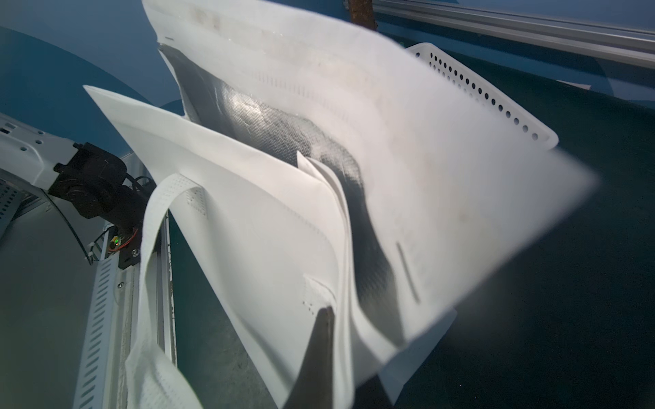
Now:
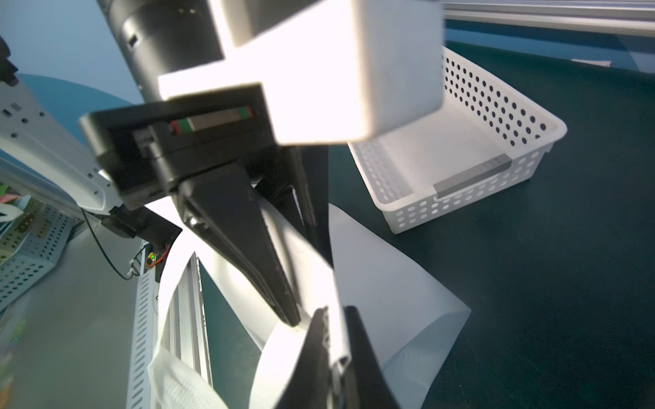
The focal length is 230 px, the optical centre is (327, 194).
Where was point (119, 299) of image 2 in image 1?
[73, 286]
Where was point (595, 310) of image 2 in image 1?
[573, 315]
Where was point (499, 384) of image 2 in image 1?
[481, 386]
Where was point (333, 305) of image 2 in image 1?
moved
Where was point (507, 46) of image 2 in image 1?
[498, 61]
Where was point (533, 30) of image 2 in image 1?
[524, 47]
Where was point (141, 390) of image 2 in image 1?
[92, 387]
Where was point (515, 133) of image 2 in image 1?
hidden
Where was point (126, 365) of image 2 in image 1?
[76, 359]
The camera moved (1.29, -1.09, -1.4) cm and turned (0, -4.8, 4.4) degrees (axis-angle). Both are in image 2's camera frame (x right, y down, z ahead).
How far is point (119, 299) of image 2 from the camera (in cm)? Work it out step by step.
Match in image 1: (73, 286)
Lens distortion: small
Without the rotation = (73, 286) rotated by (0, 4.8, -4.4) degrees = (119, 296)
Shift in y = 296 - 299 = -3 px, too small to triangulate
Estimated depth ~ 47.5 cm
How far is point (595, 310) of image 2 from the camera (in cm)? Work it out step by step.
Match in image 1: (573, 315)
Lens distortion: small, but non-square pixels can throw off triangulation
Estimated depth ~ 21.6 cm
